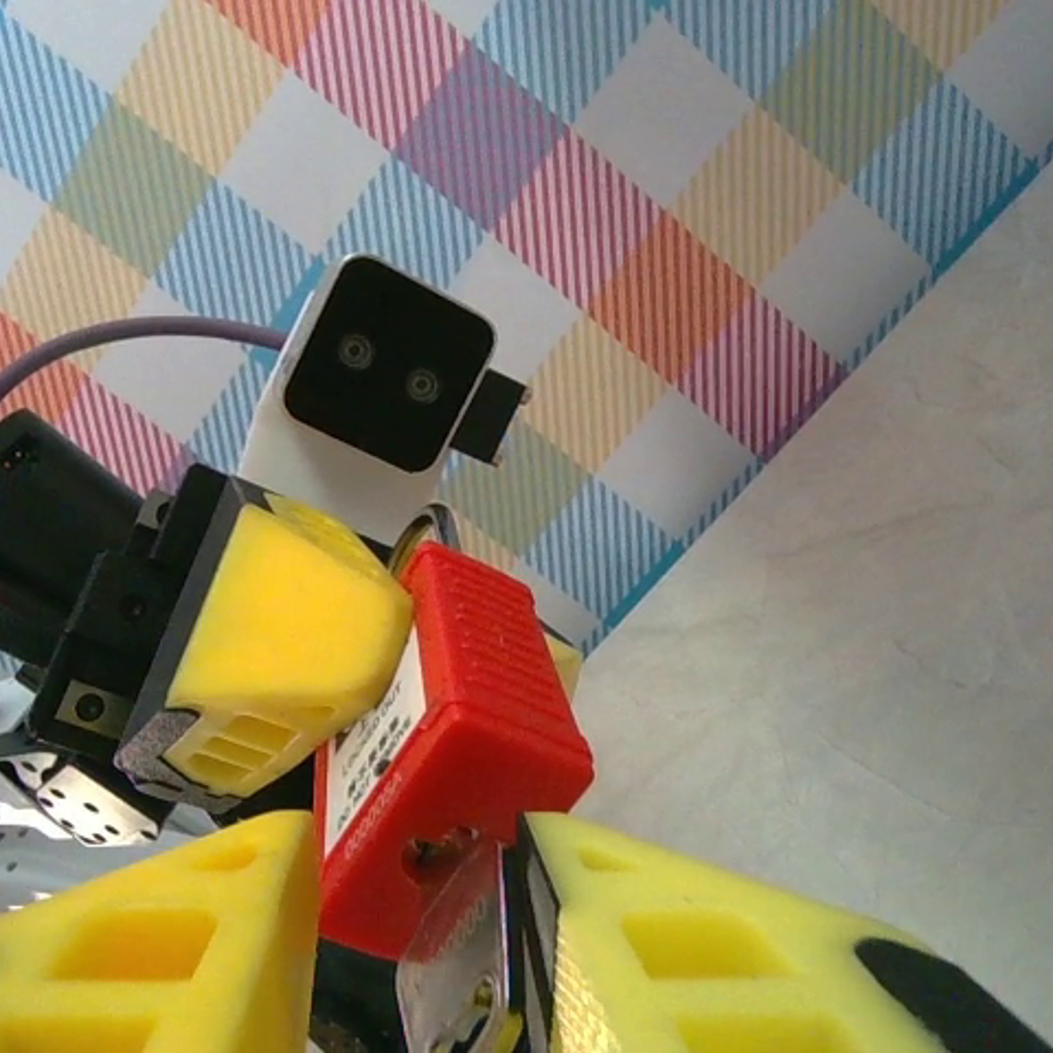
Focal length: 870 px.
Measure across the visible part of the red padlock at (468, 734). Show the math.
True span ≈ 5.4 cm
Edges: (368, 951), (532, 597)
Apparent span = √((532 - 368)² + (951 - 597)²) = 390 px
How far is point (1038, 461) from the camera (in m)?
0.39
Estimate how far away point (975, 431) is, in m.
0.44
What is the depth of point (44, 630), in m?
0.24
